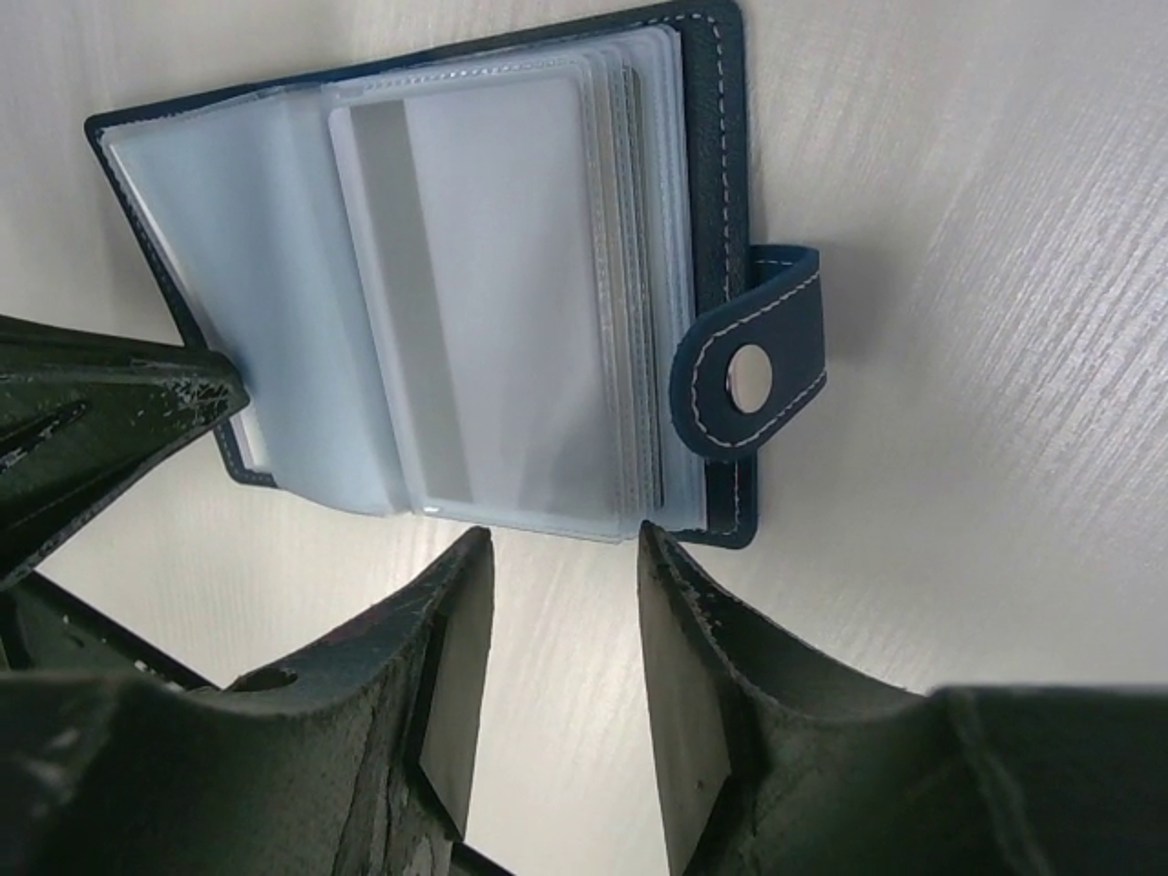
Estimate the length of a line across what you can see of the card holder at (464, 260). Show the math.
Physical size ≈ 10.0 cm
Edge pixels: (424, 54), (515, 527)
Size in the image = √((515 − 424)² + (527 − 54)²) = 482 px
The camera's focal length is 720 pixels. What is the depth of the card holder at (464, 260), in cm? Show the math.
Distance from the camera = focal length × physical size / size in the image = 720 × 10.0 / 482 = 14.9 cm
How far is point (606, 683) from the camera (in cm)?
19.0
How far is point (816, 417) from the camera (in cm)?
13.7
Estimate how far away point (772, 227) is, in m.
0.126
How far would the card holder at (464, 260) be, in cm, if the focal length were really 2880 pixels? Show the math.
Distance from the camera = focal length × physical size / size in the image = 2880 × 10.0 / 482 = 59.8 cm
